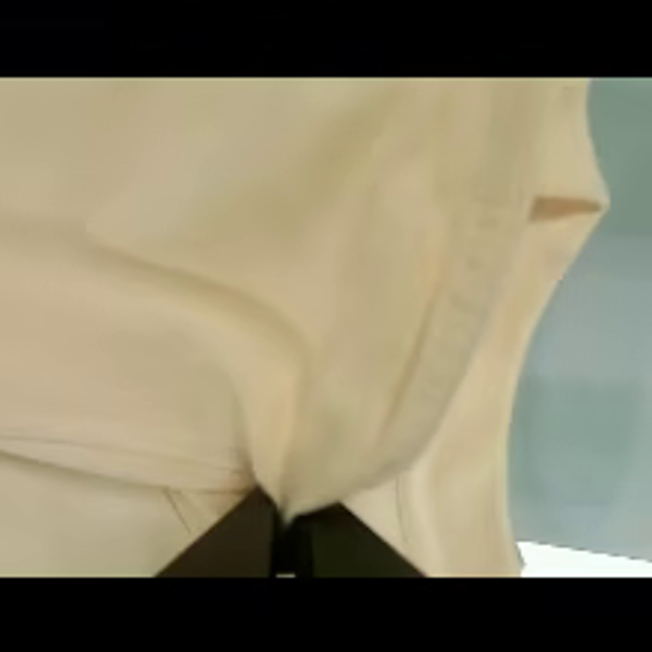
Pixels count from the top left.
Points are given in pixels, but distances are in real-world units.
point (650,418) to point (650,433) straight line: 0.4 centimeters
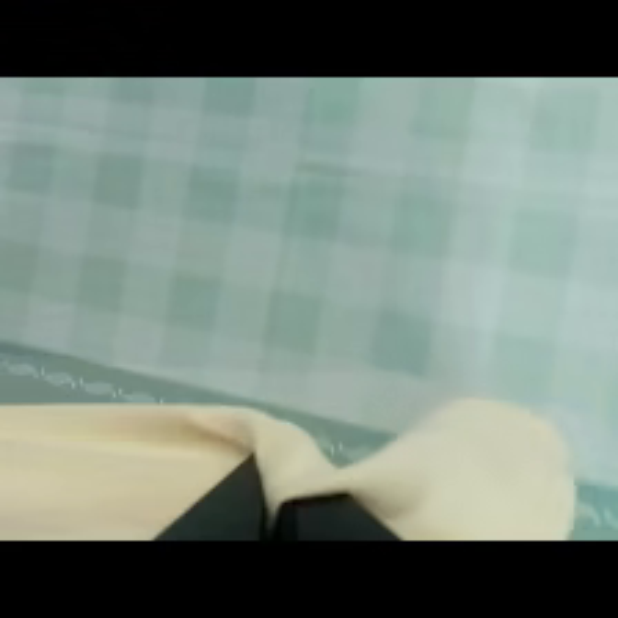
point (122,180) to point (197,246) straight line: 8.4 centimeters
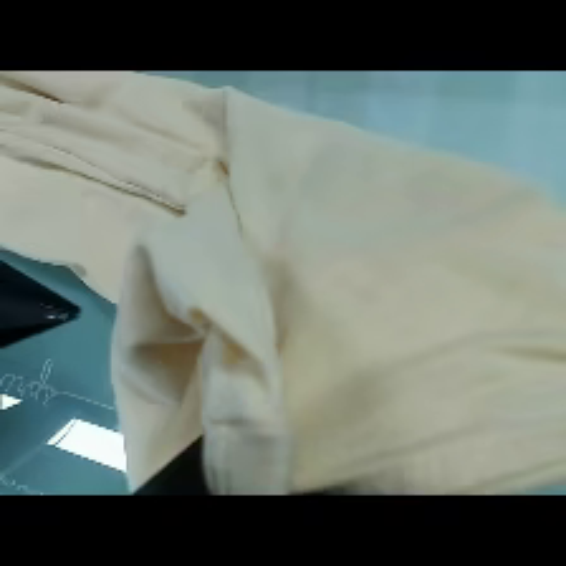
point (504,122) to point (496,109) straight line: 0.8 centimeters
